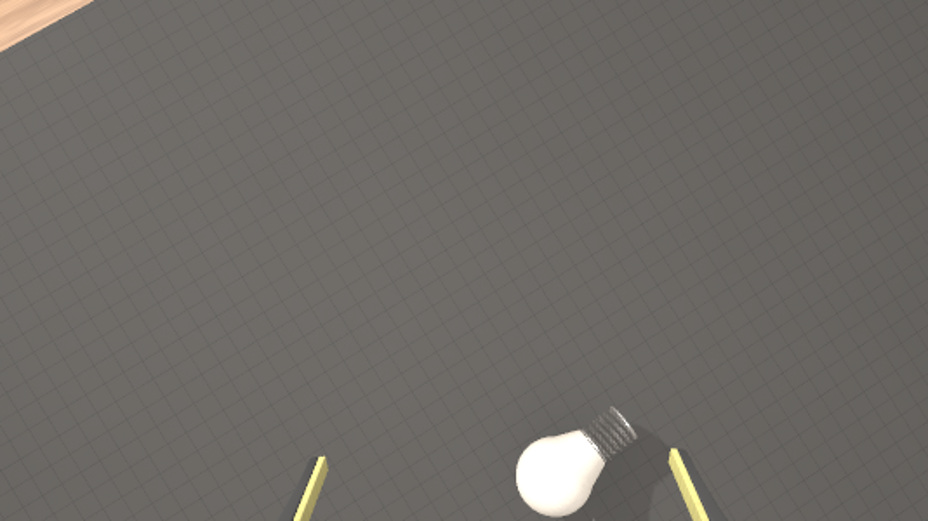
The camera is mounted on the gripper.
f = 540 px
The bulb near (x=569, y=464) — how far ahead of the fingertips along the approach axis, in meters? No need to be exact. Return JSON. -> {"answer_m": 0.05}
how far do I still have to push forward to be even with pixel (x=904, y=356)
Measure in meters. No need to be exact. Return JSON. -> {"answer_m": 0.10}
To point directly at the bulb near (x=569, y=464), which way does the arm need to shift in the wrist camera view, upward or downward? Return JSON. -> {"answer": "down"}
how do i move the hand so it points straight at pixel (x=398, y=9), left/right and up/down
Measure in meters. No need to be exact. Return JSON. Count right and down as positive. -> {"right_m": -0.04, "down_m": -0.11}
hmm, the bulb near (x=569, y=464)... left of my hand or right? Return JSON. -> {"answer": "right"}
